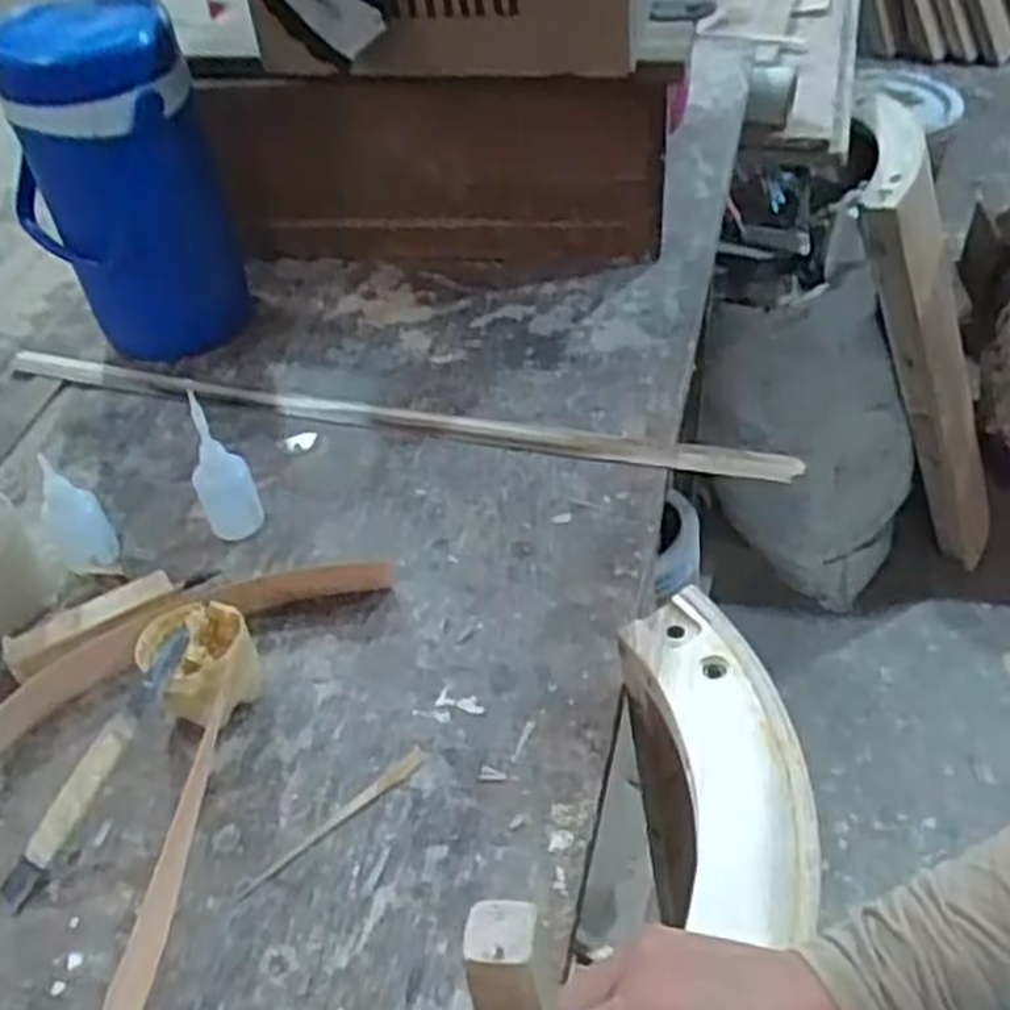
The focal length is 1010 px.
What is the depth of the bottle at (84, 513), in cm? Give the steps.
Endpoints: (38, 454), (102, 570)
Physical span ≈ 8.0 cm
Span in the image = sqrt((102 - 38)^2 + (570 - 454)^2) = 132 px
Distance = focal length * physical span / span in the image = 1010 * 8.0 / 132 = 61.2 cm
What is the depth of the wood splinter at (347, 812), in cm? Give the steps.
Endpoints: (242, 900), (423, 750)
Physical span ≈ 11.5 cm
Span in the image = sqrt((423 - 242)^2 + (900 - 750)^2) = 235 px
Distance = focal length * physical span / span in the image = 1010 * 11.5 / 235 = 49.4 cm
